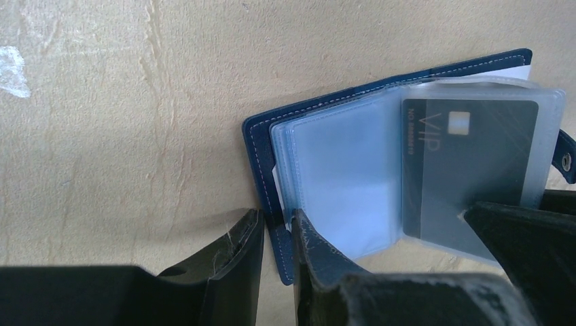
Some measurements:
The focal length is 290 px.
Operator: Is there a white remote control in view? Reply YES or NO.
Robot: NO
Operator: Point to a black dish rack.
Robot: The camera can't see the black dish rack from here.
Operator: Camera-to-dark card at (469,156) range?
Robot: In this image, the depth of the dark card at (469,156) is roughly 14.1 cm.
